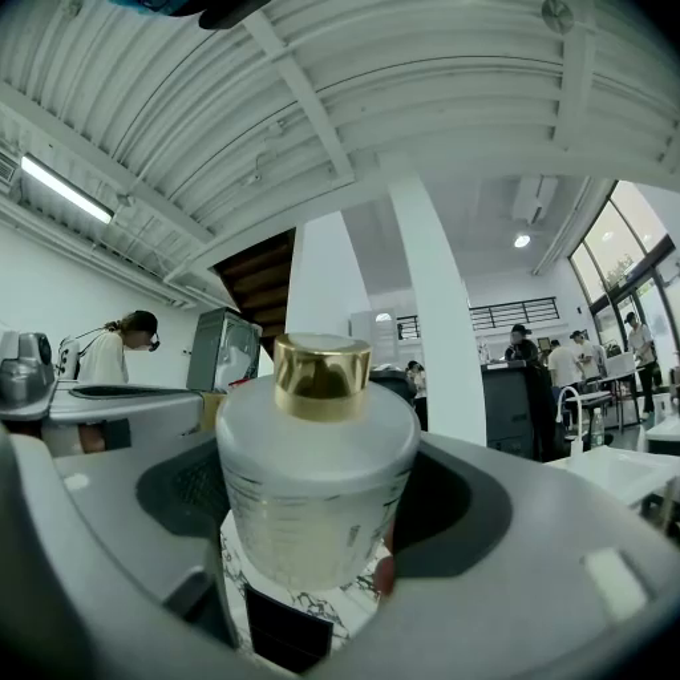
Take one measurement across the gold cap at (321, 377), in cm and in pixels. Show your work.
Actual span ≈ 2.9 cm
Opposite edges: (275, 377), (367, 377)
Span in the image = 367 - 275 = 92 px
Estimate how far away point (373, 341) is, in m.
2.215
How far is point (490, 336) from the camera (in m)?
4.707
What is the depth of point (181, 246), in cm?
222.2
